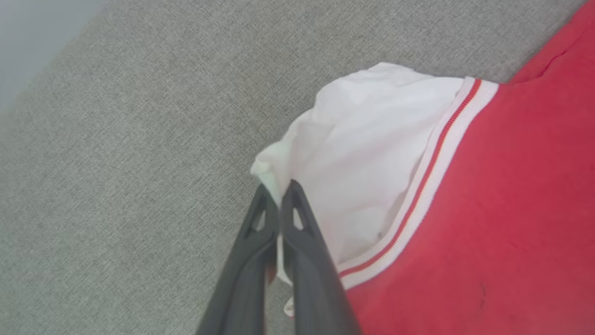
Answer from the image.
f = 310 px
Operator: Let me know the depth of the surface at (x=132, y=315). No need to be exact. Spell it out.
Robot: Eighteen centimetres
Operator: If I'm looking through this camera, how far away is the surface at (x=365, y=233)? No need to be exact. Spell it out.
Robot: Seventeen centimetres
Operator: camera to the surface at (x=200, y=9) distance pls
No need to be exact. Spell it out.
Robot: Twenty centimetres
Operator: How far is the surface at (x=462, y=75) away from the surface at (x=41, y=330)? No need to be exact. Spell it out.
Robot: Thirty centimetres
Operator: depth of the surface at (x=462, y=75)
No need to be exact. Spell it out.
Robot: Eighteen centimetres
